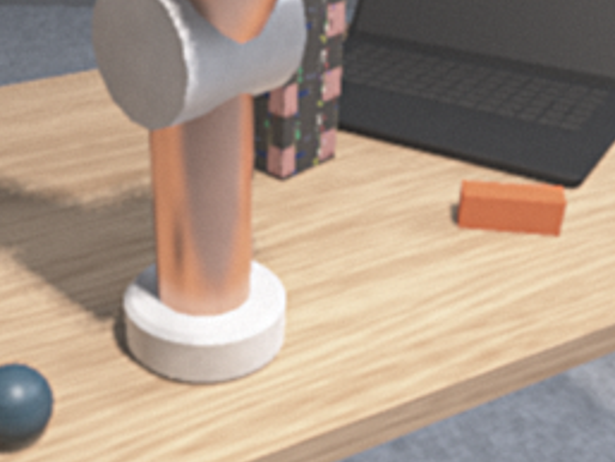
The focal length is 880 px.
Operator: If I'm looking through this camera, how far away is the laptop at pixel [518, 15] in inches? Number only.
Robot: 37.5
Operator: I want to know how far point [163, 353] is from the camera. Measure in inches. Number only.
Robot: 19.5
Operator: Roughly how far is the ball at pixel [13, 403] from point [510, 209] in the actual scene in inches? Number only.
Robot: 15.4
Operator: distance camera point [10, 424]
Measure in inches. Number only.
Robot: 17.0
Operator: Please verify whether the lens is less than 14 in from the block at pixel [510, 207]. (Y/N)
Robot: N
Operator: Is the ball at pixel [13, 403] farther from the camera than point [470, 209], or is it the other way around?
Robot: point [470, 209]
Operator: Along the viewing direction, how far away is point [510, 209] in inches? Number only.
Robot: 26.2
